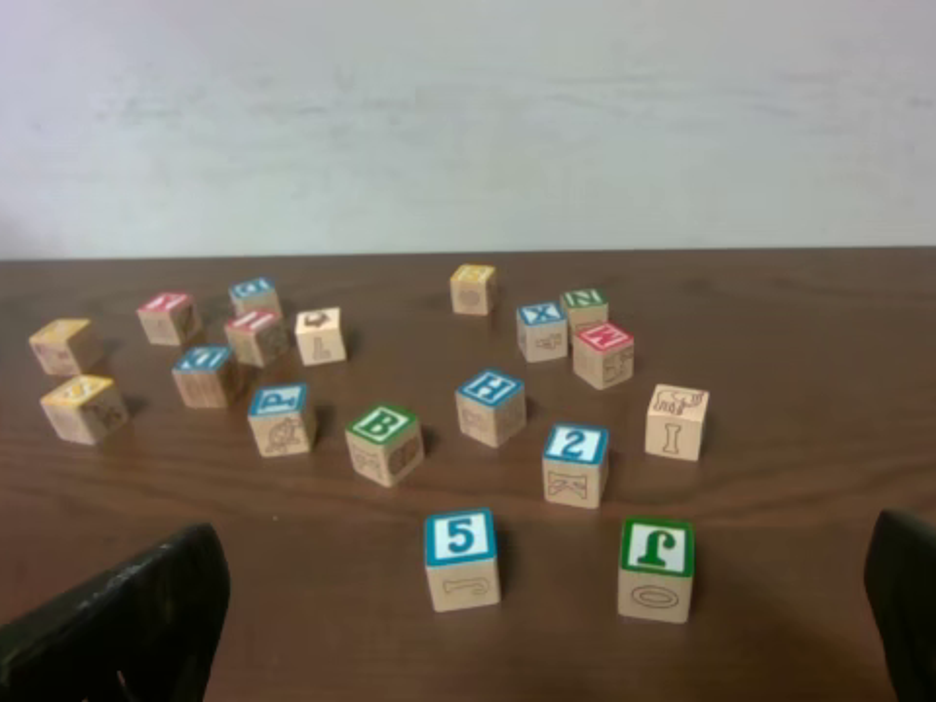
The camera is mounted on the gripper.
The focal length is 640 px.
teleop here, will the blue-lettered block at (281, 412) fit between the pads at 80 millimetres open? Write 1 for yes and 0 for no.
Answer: 1
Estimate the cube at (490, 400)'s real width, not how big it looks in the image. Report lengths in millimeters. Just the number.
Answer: 39
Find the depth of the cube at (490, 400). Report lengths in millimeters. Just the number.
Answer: 359
